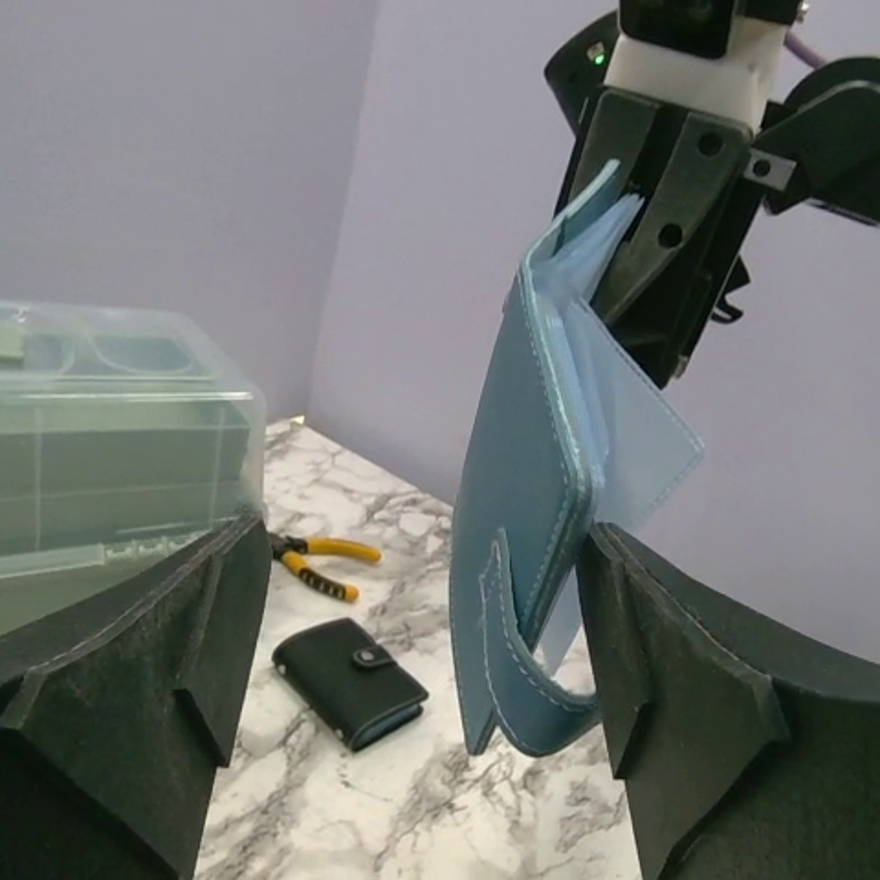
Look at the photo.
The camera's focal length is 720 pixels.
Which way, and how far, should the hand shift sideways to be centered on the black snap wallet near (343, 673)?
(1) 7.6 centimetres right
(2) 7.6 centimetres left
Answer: 2
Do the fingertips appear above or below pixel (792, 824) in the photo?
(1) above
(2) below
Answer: 1
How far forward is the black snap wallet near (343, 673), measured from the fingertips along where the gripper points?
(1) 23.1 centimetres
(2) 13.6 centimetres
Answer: 2
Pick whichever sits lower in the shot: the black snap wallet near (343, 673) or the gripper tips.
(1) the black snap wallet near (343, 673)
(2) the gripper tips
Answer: 1
